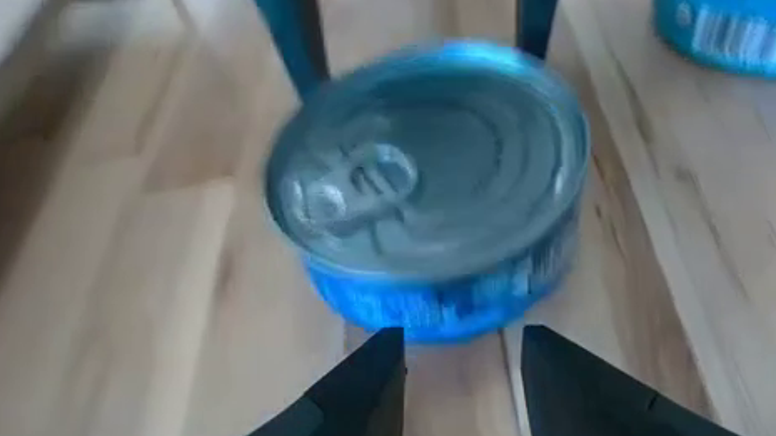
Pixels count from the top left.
Input: Please report the left/right offset of the blue-labelled can at <768, 14> from the gripper. [millimeters] Tell me briefly.
Output: 96 millimeters to the right, roughly.
Input: Depth estimate for the blue-labelled can at <768, 14>, please. [millimeters] Tell me briefly.
Output: About 164 millimeters from the camera.
Input: How far must the end effector move forward until its tips are level with the blue-sided can at <426, 169> (millimeters)? Tell me briefly.
Output: The blue-sided can at <426, 169> is 40 millimeters ahead.
Input: What's the sideways correction so the jaws line up with the blue-sided can at <426, 169> (millimeters)? Tell me briefly.
Output: Maybe 9 millimeters to the left.
Input: To have my jaws aim straight at the blue-labelled can at <768, 14>, which way in my camera view: up or down? Tell me briefly.
Output: Head up to aim at the blue-labelled can at <768, 14>.
